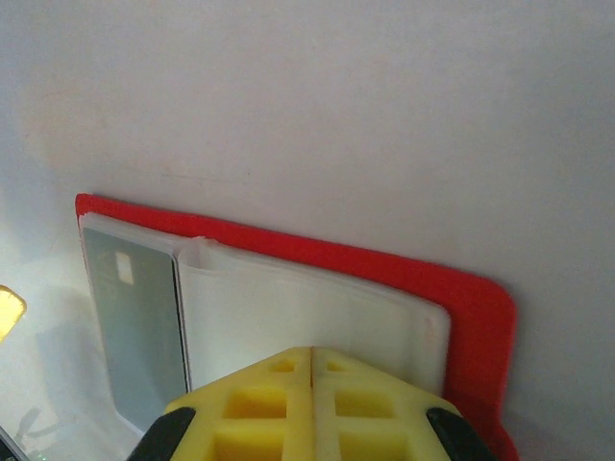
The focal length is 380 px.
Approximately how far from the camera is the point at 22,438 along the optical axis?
0.33m

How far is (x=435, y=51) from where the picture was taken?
6.8 cm

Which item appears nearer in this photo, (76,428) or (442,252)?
(442,252)

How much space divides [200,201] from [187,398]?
6.2cm

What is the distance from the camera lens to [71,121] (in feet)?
0.49

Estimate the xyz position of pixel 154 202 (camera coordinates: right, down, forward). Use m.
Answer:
(-0.052, -0.010, 0.129)

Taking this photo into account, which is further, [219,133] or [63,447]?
[63,447]

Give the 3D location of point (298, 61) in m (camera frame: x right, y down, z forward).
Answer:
(-0.002, -0.038, 0.084)

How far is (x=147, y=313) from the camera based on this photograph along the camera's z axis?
129mm

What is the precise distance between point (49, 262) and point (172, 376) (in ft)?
0.38

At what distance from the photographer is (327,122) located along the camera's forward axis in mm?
84

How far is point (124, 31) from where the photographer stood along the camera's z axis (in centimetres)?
11.7

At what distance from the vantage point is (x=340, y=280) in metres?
0.09

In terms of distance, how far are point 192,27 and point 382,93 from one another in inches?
2.32

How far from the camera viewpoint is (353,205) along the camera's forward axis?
3.35 inches

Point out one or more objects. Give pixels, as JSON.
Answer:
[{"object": "empty clear sleeve", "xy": [307, 307]}]

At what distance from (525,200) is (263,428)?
0.06 meters

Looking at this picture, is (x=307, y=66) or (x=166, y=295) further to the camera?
(x=166, y=295)
